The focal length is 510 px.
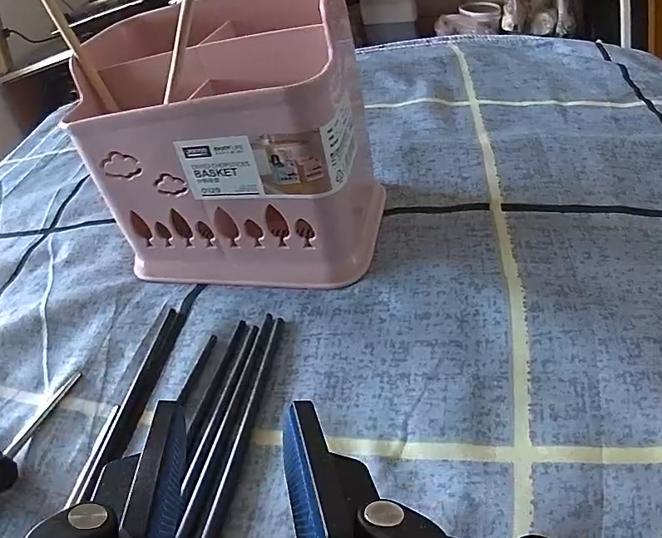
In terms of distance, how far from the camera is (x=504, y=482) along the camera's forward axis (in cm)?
16.7

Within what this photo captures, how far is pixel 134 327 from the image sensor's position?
0.261 meters

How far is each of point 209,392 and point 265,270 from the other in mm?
78

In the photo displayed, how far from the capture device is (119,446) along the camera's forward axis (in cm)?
20.4

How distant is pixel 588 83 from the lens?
40.2cm

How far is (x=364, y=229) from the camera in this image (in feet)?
0.919

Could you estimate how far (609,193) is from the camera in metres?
0.280

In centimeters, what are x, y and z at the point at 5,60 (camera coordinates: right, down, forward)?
(-94.8, -65.6, 122.5)

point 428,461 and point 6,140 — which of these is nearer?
point 428,461

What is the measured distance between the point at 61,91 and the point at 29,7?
34.8 centimetres

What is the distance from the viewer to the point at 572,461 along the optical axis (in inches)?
6.57

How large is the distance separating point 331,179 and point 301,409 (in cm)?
13.7

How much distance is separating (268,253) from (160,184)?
0.219 feet

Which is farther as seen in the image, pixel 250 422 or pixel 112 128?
pixel 112 128

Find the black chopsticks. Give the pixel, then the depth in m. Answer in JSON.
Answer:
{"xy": [224, 387], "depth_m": 0.222}

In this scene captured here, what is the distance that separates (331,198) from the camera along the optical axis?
0.237 meters

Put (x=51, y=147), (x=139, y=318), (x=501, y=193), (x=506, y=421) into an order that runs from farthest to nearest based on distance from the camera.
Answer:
(x=51, y=147) > (x=501, y=193) > (x=139, y=318) > (x=506, y=421)

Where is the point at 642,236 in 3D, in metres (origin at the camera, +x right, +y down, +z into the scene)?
(0.176, -0.019, 0.247)
